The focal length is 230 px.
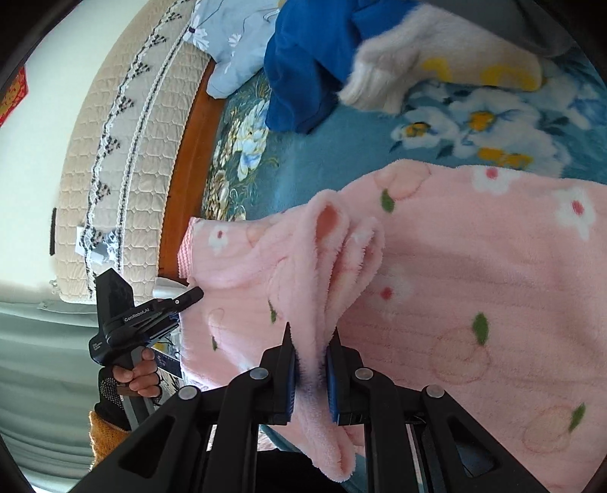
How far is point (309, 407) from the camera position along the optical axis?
9.0cm

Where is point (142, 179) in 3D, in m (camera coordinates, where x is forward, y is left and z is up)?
(0.605, 0.554, 0.294)

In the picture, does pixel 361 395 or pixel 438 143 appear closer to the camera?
pixel 361 395

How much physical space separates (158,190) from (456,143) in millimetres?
833

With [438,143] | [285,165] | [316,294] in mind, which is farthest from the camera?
[285,165]

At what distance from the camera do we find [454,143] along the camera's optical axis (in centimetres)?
14.4

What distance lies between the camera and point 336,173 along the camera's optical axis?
0.254m

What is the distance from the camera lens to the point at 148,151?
58.8 centimetres

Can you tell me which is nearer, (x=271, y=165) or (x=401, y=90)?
(x=401, y=90)

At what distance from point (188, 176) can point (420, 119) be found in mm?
795

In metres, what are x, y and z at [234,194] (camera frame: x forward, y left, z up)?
(0.514, 0.170, 0.171)

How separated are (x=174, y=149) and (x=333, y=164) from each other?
0.695 metres

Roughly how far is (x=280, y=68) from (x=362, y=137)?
0.734 ft

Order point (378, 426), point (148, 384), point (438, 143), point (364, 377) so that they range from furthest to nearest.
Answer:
point (148, 384) → point (438, 143) → point (364, 377) → point (378, 426)

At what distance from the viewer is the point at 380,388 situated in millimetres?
69

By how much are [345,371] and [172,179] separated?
852 mm

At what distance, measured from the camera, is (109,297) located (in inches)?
8.05

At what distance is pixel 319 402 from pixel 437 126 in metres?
0.223

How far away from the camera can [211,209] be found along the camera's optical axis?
643 mm

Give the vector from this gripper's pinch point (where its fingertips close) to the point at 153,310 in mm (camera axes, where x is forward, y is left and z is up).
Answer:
(87, 172, -12)

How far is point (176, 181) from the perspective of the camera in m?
0.698

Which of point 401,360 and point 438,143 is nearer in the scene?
point 401,360

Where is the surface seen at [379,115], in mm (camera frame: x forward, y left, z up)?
(203, -78, 163)

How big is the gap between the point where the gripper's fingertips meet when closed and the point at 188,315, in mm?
191

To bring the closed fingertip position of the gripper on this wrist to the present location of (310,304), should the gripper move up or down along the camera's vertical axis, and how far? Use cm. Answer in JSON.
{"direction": "up", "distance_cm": 2.1}

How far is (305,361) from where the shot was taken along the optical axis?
0.094 meters

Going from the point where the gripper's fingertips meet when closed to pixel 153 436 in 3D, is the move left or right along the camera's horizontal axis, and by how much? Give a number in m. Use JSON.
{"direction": "left", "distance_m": 0.048}
